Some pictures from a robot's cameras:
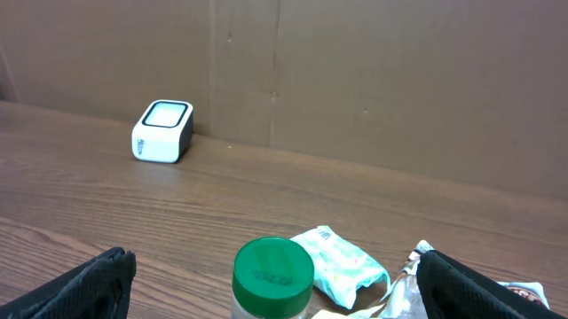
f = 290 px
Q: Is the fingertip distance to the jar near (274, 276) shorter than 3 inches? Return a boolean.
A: false
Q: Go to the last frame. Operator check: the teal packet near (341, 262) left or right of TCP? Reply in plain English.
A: The side of the gripper that the teal packet near (341, 262) is on is the right.
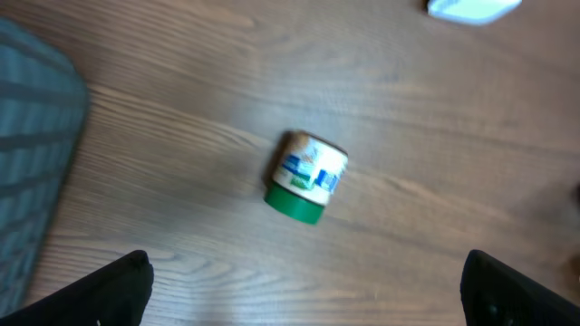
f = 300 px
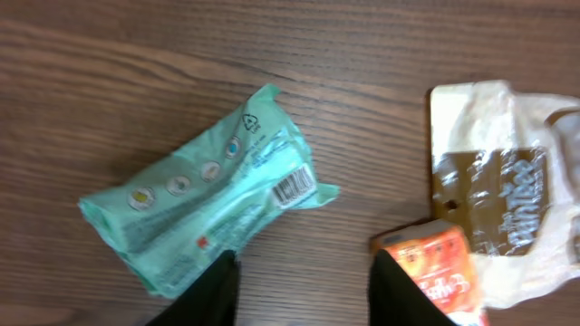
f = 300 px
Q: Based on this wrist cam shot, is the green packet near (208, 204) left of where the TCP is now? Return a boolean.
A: true
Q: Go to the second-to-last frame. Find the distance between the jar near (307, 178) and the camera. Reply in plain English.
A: From the lens, the jar near (307, 178) is about 11.5 inches away.
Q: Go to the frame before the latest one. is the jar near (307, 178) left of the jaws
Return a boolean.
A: false
